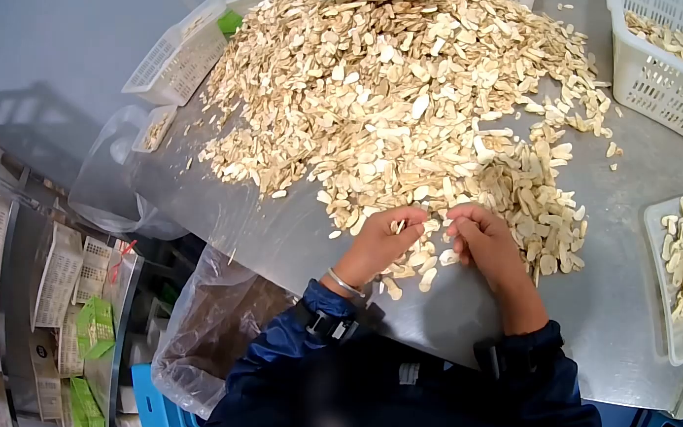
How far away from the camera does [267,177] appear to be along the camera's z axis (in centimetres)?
62.4

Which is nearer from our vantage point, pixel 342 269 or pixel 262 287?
pixel 342 269

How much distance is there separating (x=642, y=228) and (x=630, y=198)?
0.185ft

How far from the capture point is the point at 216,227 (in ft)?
2.197

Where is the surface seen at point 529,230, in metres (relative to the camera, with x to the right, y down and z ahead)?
(0.273, 0.026, 0.380)

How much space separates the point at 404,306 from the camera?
0.437m

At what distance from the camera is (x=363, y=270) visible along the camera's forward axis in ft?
1.237

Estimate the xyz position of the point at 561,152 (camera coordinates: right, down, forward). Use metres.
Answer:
(0.360, -0.103, 0.396)

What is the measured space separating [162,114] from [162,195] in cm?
49.0

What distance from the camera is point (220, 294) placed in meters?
0.841

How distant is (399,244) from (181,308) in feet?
2.121

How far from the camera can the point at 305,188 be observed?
1.932 feet

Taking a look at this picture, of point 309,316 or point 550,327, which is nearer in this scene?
point 550,327

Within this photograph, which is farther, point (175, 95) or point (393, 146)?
point (175, 95)

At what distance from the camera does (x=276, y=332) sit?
1.278 feet

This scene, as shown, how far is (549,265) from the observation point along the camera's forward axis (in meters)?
0.352

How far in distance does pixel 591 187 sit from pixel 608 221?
0.212 feet

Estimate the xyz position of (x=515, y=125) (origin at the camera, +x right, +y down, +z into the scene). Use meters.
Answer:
(0.305, -0.159, 0.458)

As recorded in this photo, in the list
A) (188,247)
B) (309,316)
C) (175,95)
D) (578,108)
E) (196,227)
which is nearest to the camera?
(309,316)

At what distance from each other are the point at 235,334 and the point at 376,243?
31.23 inches

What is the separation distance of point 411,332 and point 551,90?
1.743 feet

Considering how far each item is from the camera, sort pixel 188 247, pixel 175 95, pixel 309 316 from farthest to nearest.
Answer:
pixel 188 247 → pixel 175 95 → pixel 309 316

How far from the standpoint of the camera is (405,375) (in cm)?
41.4
